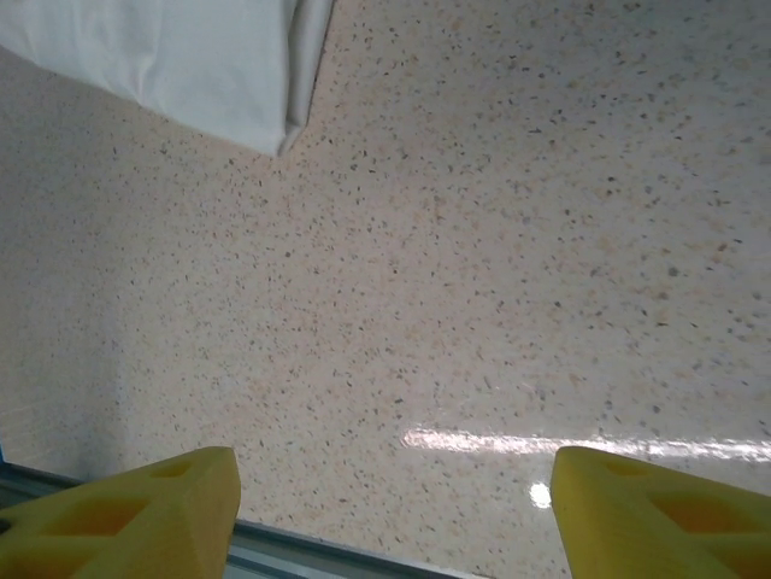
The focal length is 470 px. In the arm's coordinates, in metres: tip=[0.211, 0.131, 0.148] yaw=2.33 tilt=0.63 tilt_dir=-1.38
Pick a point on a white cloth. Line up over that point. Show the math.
White cloth: at (225, 66)
Going straight down, the gripper lands at: (557, 333)
Offset right in the picture ~ -0.202 m
Offset up in the picture ~ 0.149 m
Picture right, in the arm's axes = (cos(yaw), sin(yaw)) = (cos(2.33), sin(2.33)) = (-0.688, 0.725)
Picture up, in the arm's axes = (-sin(yaw), cos(yaw)) = (-0.725, -0.688)
Move = offset right * picture right + offset up * picture up = -0.202 * (-0.688, 0.725) + 0.149 * (-0.725, -0.688) = (0.031, -0.249) m
Target = tip + move = (0.211, 0.131) + (0.031, -0.249) = (0.242, -0.118) m
Length of the move = sqrt(0.031**2 + (-0.249)**2) = 0.251 m
Lined up before moving (within 0.02 m)? 0.251 >= 0.02, so no
